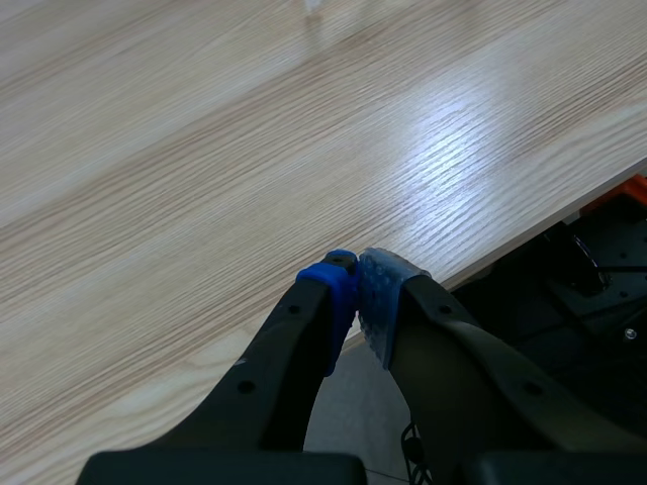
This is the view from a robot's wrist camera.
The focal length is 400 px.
- the bench at pixel [202, 152] range from camera (meters): 0.277
- Euclidean distance the bench at pixel [202, 152] to pixel [31, 307] (meters): 0.147
- depth to pixel [31, 307] (meters): 0.246
- closer to viewer pixel [173, 417] vs pixel [453, 151]: pixel [173, 417]
- pixel [212, 340] / pixel [436, 252] distance (meters): 0.126
- dist pixel [30, 393] to pixel [453, 151] (meters): 0.276
- lens-to-pixel [445, 180] distance (meters): 0.224
- depth of pixel [30, 393] (meters): 0.218
